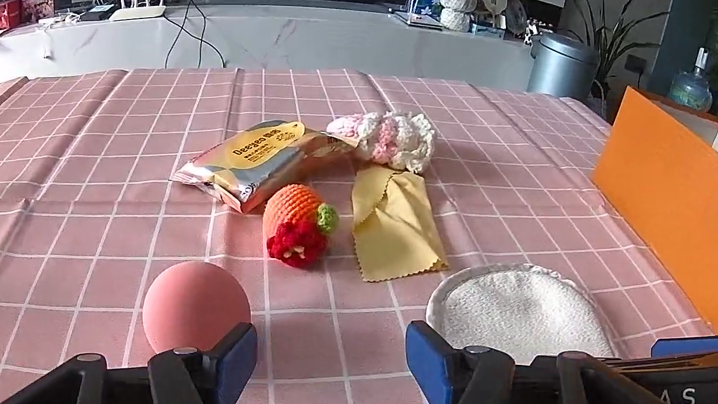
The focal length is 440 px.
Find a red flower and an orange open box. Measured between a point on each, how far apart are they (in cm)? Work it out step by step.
Red flower: pixel (301, 228), depth: about 26.3 cm
Orange open box: pixel (695, 210), depth: about 28.1 cm
Gap across the image: about 32.8 cm
Depth gap = 28.1 - 26.3 = 1.8 cm
Straight-line distance = sqrt(gap across the image^2 + depth gap^2) = sqrt(32.8^2 + 1.8^2) = 32.8 cm
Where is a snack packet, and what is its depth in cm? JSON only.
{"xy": [263, 161], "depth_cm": 32.0}
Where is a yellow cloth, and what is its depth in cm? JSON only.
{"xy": [393, 223], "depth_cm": 31.4}
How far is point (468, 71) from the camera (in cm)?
156.3
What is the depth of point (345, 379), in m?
0.217
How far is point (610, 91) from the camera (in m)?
1.965
